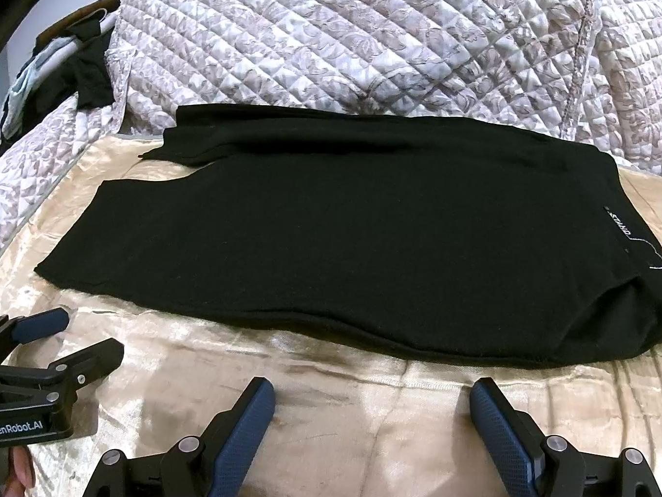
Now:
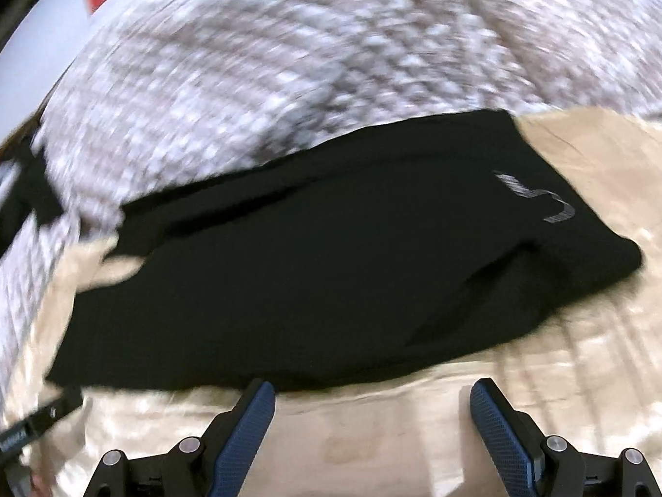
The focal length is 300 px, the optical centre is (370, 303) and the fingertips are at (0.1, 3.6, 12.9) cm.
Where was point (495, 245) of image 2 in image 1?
[616, 271]
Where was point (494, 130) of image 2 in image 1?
[600, 169]
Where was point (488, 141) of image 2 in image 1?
[595, 177]
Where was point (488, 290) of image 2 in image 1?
[605, 310]
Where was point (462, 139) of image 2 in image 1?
[573, 166]
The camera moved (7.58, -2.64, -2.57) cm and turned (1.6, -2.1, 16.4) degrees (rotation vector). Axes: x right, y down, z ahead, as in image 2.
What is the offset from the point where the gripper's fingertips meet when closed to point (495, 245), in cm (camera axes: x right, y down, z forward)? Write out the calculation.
Same point in image 1: (616, 271)
Lens distortion: too large to triangulate
Estimated depth ≈ 15.8 cm
Right of the camera ≈ 7.1 cm
Down from the camera ≈ -3.3 cm
From the fingertips = (right, down, depth) - fingertips = (7.1, -3.3, 15.8) - (0.1, 3.6, 12.9) = (7.0, -6.9, 2.9) cm
Between the fingers? no
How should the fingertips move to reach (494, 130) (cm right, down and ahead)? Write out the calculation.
Same point in image 1: (600, 169)
Lens distortion: too large to triangulate
Estimated depth ≈ 23.3 cm
Right of the camera ≈ 11.8 cm
Down from the camera ≈ -16.4 cm
From the fingertips = (right, down, depth) - fingertips = (11.8, -16.4, 23.3) - (0.1, 3.6, 12.9) = (11.7, -20.0, 10.4) cm
Between the fingers? no
